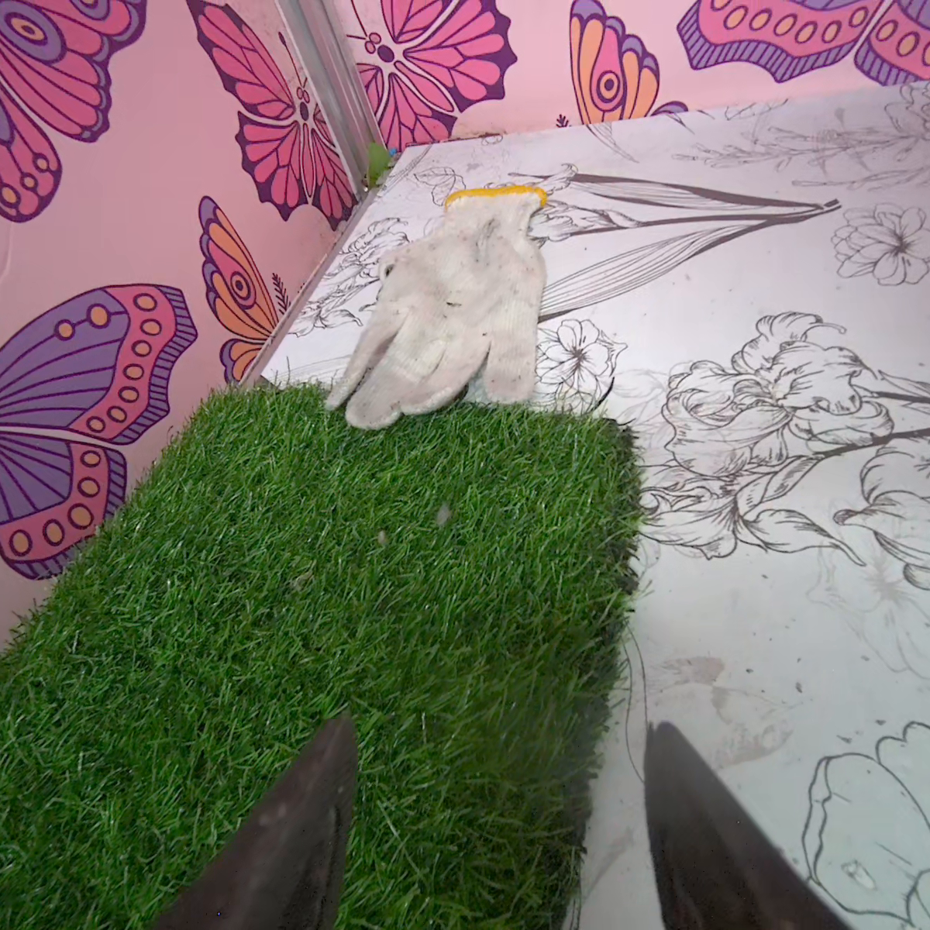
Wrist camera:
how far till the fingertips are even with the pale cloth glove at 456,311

26.6 cm along the approach axis.

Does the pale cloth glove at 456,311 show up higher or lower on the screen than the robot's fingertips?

In the picture, the pale cloth glove at 456,311 appears higher than the robot's fingertips.

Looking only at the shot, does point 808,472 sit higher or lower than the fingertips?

Point 808,472 is higher in the shot.

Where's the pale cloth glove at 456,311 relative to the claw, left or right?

Hmm, left.

